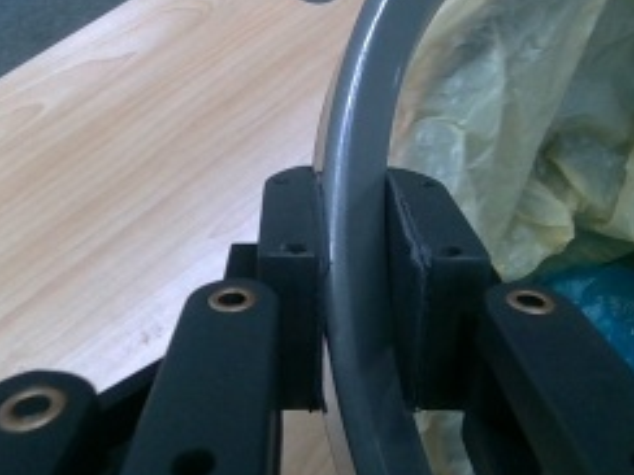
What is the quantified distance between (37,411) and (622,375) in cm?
6.5

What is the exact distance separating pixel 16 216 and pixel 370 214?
37.9 cm

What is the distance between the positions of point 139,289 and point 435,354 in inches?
13.61

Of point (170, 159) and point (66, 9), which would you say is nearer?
point (170, 159)

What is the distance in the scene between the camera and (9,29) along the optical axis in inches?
44.86

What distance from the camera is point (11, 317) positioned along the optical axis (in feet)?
1.253

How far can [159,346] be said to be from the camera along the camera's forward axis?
0.388 m

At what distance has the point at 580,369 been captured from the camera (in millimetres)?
63

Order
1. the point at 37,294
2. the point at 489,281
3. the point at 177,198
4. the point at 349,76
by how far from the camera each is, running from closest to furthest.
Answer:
the point at 489,281 → the point at 349,76 → the point at 37,294 → the point at 177,198

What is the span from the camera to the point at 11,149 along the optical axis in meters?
0.420

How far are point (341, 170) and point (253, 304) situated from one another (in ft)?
0.117

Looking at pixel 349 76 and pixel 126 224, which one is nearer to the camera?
pixel 349 76

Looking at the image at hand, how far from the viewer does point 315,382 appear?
0.088 m

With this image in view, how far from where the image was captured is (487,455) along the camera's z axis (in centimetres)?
7.7

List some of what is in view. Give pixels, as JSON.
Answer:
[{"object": "grey ring", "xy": [357, 245]}]

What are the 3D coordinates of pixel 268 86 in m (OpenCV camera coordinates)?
(-0.040, -0.124, 0.462)

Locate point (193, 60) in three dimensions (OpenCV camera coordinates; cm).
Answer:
(-10.2, -14.6, 46.2)

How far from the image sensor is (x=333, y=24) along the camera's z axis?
1.605 ft
